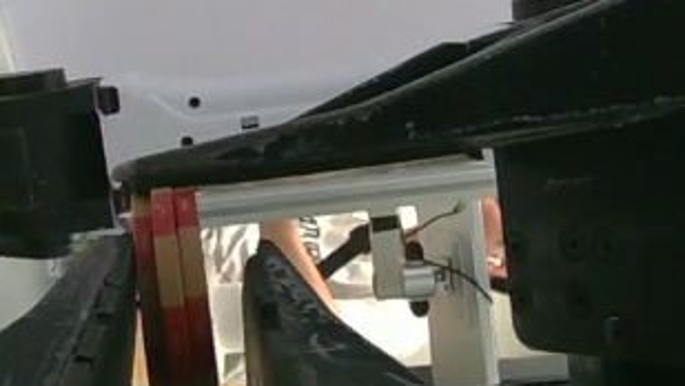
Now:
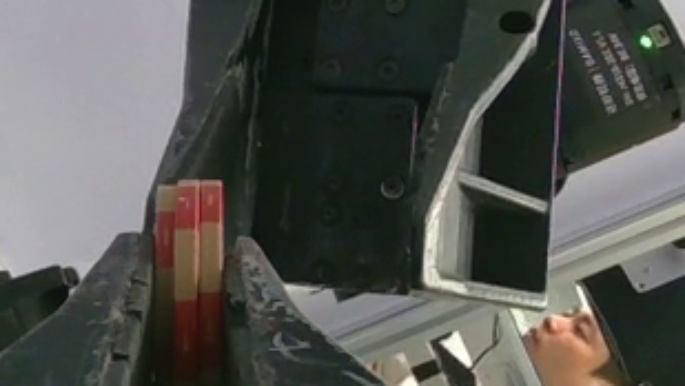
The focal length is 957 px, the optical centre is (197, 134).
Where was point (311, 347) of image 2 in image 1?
on the gripper
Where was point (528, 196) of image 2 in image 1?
moved
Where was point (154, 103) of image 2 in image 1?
out of view
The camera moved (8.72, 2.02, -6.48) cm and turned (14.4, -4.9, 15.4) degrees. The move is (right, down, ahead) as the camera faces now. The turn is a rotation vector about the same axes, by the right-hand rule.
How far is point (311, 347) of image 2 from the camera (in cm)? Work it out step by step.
Same point in image 1: it moves with the camera, so can't triangulate
Depth ~ 9.6 cm
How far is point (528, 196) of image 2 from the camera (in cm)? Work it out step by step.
Same point in image 1: it moved, so can't triangulate
Depth ~ 21.9 cm
